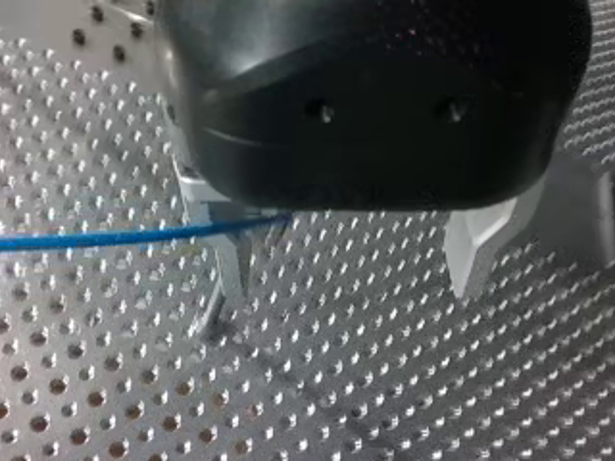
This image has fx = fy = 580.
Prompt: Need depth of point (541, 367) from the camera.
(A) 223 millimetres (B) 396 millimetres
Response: B

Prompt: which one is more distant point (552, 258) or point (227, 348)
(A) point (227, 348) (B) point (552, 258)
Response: B

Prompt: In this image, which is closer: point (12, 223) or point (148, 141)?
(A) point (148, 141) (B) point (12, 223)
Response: B

